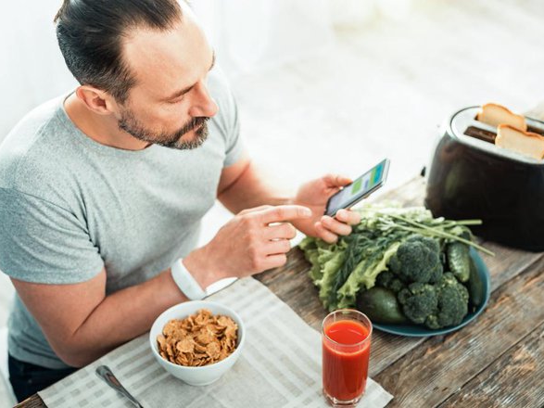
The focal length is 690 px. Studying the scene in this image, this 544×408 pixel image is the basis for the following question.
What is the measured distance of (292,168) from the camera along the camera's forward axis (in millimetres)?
3097

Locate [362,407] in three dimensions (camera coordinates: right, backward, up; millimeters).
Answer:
(152, -1157, -341)

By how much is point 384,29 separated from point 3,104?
2227mm

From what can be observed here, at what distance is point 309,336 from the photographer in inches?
50.9

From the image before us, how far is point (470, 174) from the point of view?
1452 millimetres

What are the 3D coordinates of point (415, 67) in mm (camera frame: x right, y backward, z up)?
(790, -3793, 752)

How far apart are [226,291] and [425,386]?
1.42 feet

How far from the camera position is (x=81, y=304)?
4.54 feet

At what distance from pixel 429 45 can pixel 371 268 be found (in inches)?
117

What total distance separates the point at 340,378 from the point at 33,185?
68cm

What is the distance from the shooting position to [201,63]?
4.36 feet

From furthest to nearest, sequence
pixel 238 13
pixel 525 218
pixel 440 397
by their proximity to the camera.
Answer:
pixel 238 13
pixel 525 218
pixel 440 397

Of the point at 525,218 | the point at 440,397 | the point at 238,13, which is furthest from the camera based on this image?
the point at 238,13

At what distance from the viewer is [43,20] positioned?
311cm

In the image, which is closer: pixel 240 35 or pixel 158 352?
pixel 158 352

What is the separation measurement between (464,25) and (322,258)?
3.21m

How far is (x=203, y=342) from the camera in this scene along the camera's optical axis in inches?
47.1

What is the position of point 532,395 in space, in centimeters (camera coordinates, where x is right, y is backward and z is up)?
(44, -117, -33)

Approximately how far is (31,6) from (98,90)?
2014 millimetres

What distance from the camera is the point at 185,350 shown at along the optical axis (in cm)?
118

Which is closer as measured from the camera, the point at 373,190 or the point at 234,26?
the point at 373,190

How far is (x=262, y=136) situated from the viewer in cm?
333
